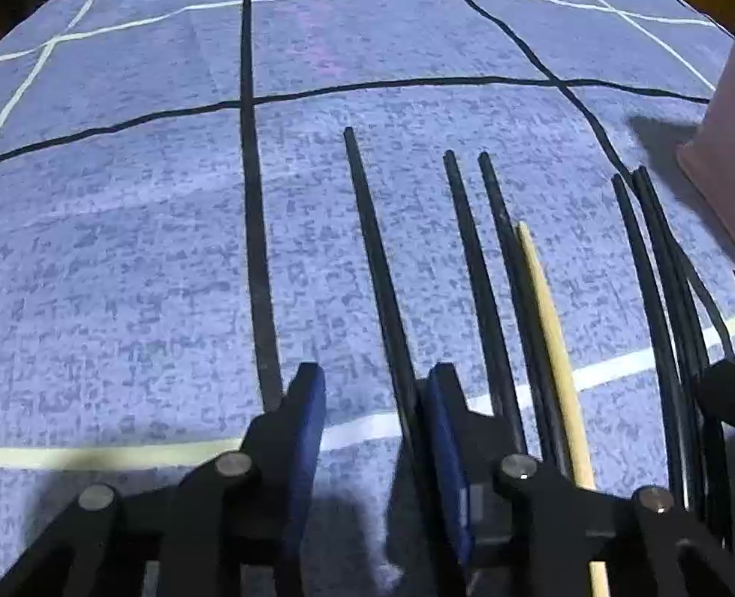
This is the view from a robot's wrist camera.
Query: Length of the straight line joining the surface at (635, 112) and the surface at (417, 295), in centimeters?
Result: 17.8 centimeters
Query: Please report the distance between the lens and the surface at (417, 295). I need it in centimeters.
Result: 14.4 centimeters
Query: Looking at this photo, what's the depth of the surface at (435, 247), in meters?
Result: 0.154 meters
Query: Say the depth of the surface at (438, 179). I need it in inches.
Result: 6.8 inches
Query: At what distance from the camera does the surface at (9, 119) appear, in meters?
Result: 0.197 meters
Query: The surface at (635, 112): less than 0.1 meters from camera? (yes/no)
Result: no
